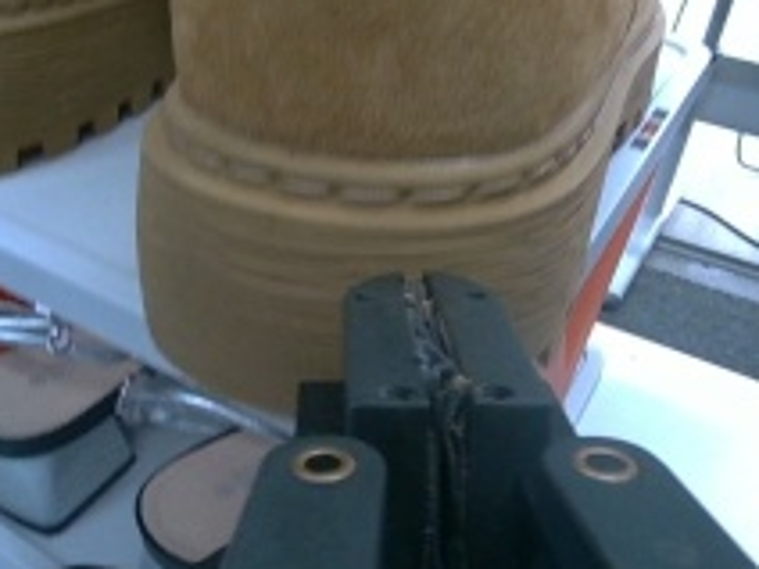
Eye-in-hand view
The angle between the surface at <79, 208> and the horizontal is 3 deg.
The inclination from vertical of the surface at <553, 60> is 9 deg.
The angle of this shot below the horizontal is 37 deg.
